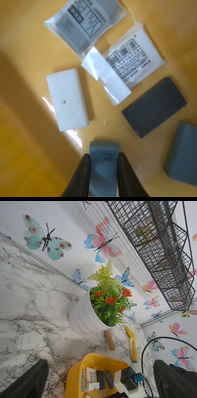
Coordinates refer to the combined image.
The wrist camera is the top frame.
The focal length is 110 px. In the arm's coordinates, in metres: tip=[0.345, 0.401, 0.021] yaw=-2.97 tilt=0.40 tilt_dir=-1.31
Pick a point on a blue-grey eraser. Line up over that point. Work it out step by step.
Blue-grey eraser: at (104, 148)
Going straight down, the gripper lands at: (101, 160)
Error right in the image ≈ 0.001 m
Error up in the image ≈ 0.014 m
Image right, in the arm's axes = (cos(yaw), sin(yaw)) = (cos(-2.97), sin(-2.97)) = (-0.985, -0.171)
Image up, in the arm's axes = (-sin(yaw), cos(yaw)) = (0.171, -0.985)
Move = error right × image right + error up × image up = 0.001 × (-0.985, -0.171) + 0.014 × (0.171, -0.985) = (0.001, -0.014) m
Target = tip + move = (0.345, 0.401) + (0.001, -0.014) = (0.346, 0.387) m
Length of the move = √(0.001² + (-0.014)²) = 0.014 m
Lined up to begin with (within 0.02 m)? 0.014 < 0.02, so yes
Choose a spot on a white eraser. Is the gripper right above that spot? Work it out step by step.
White eraser: at (68, 100)
Going straight down, the gripper lands at: (101, 160)
Error right in the image ≈ -0.027 m
Error up in the image ≈ 0.048 m
Image right, in the arm's axes = (cos(yaw), sin(yaw)) = (cos(-2.97), sin(-2.97)) = (-0.985, -0.171)
Image up, in the arm's axes = (-sin(yaw), cos(yaw)) = (0.171, -0.985)
Move = error right × image right + error up × image up = -0.027 × (-0.985, -0.171) + 0.048 × (0.171, -0.985) = (0.035, -0.043) m
Target = tip + move = (0.345, 0.401) + (0.035, -0.043) = (0.380, 0.358) m
Length of the move = √(0.035² + (-0.043)²) = 0.055 m
Lined up (within 0.02 m)? 0.055 ≥ 0.02, so no
